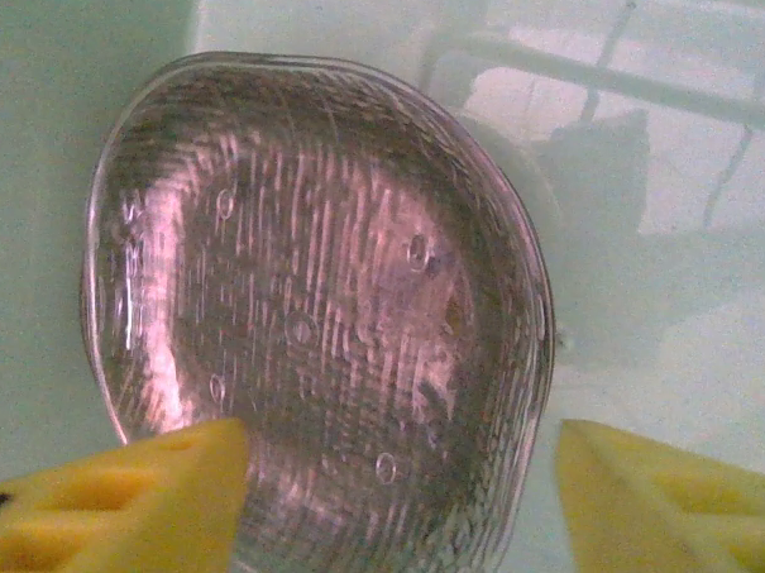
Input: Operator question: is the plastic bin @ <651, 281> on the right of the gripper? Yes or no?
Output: Yes
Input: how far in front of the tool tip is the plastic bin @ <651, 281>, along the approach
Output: 2.2 inches.
